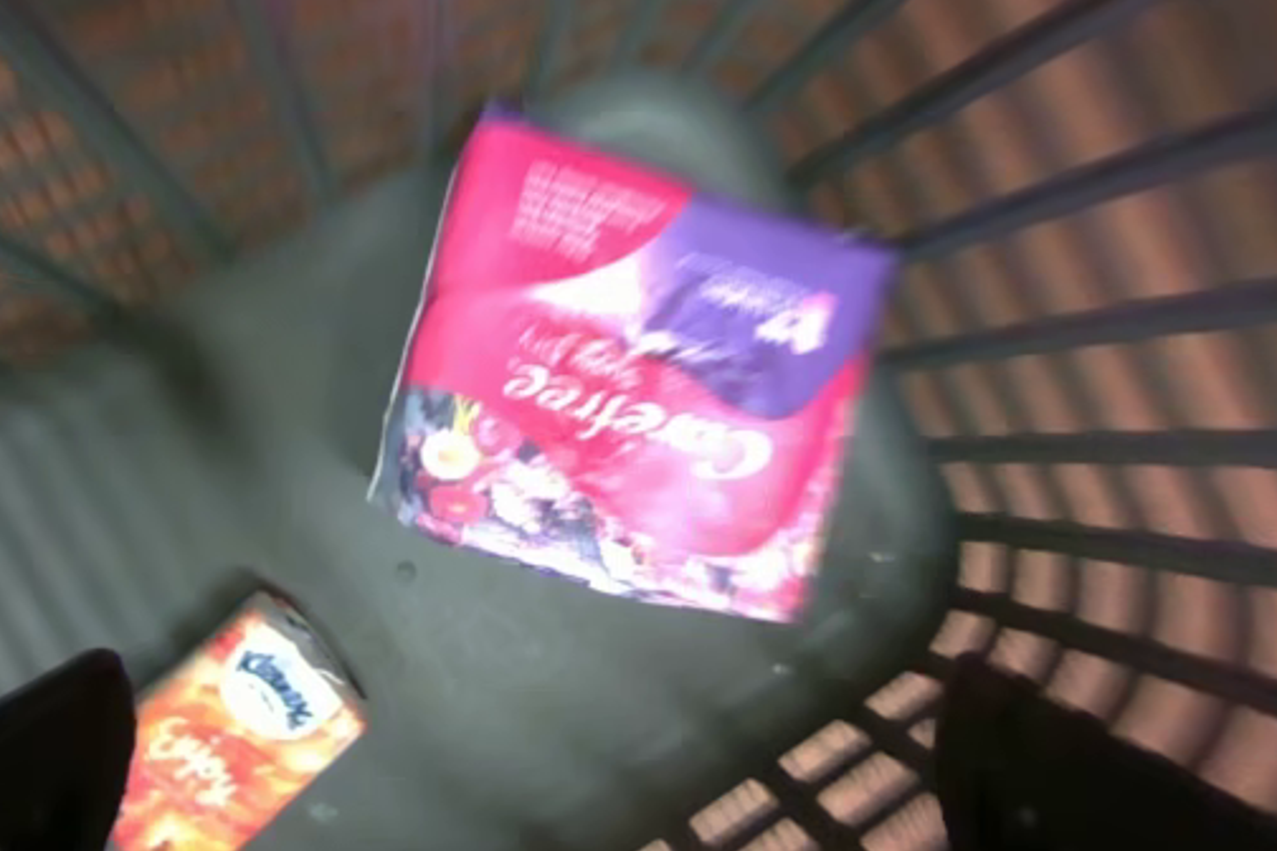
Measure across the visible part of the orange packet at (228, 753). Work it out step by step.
True size ≈ 5.2 cm
Edge pixels: (163, 683), (280, 810)
Size in pixels = √((280 − 163)² + (810 − 683)²) = 173 px
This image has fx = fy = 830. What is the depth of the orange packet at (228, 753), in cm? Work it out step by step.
Depth = focal length × true size / size in pixels = 830 × 5.2 / 173 = 24.9 cm
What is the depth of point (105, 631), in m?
0.263
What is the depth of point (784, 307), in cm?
23.6
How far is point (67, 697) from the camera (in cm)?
8.2
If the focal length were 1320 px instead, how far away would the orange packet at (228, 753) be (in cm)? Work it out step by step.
Depth = focal length × true size / size in pixels = 1320 × 5.2 / 173 = 39.7 cm
